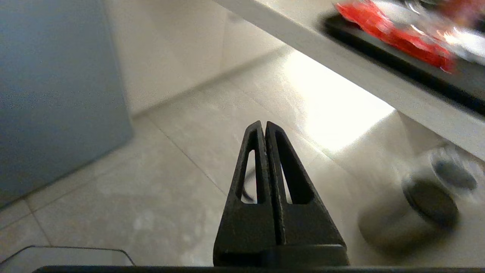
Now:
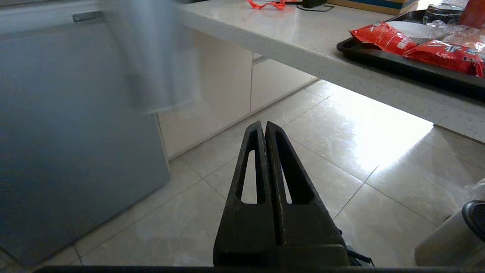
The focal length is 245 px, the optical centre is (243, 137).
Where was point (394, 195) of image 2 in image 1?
[349, 166]
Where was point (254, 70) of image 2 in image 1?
[227, 29]
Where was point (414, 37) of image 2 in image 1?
[394, 20]
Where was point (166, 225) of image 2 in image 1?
[128, 182]
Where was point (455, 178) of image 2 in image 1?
[402, 154]
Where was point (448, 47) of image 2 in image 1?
[423, 36]
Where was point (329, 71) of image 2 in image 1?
[307, 43]
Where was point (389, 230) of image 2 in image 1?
[340, 197]
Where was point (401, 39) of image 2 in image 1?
[382, 21]
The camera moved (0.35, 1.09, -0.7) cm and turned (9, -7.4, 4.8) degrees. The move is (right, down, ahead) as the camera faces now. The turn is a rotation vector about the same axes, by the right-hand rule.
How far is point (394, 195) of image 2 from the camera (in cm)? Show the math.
Same point in image 1: (349, 166)
Lens distortion: small
Without the rotation = (349, 166) rotated by (-9, 7.4, -4.8) degrees = (397, 198)
Shift in x = 397 - 394 = 3 px, too small to triangulate
Estimated depth ≈ 119.9 cm
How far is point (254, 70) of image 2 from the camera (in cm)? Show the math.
Same point in image 1: (227, 29)
Lens distortion: small
Without the rotation = (227, 29) rotated by (-9, 7.4, -4.8) degrees = (252, 73)
Shift in y = 73 - 70 = 3 px, too small to triangulate
Estimated depth ≈ 132.8 cm
